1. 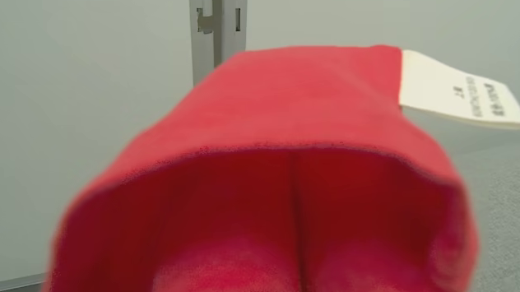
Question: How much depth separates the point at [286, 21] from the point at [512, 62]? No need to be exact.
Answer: 14 centimetres.

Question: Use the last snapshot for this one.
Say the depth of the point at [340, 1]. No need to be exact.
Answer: 64 centimetres.

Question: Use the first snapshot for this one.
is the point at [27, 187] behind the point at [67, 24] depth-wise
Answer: Yes.

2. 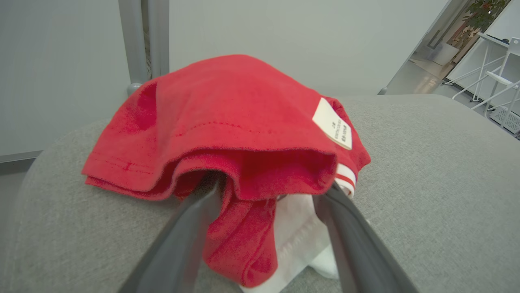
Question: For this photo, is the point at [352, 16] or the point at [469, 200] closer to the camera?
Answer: The point at [469, 200].

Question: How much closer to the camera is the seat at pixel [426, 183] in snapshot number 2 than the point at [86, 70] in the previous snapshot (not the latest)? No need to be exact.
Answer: 36 centimetres.

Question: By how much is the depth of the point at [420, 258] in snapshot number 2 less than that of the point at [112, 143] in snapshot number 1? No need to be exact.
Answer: 50 centimetres.

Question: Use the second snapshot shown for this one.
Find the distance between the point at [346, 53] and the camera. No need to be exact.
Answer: 65 centimetres.

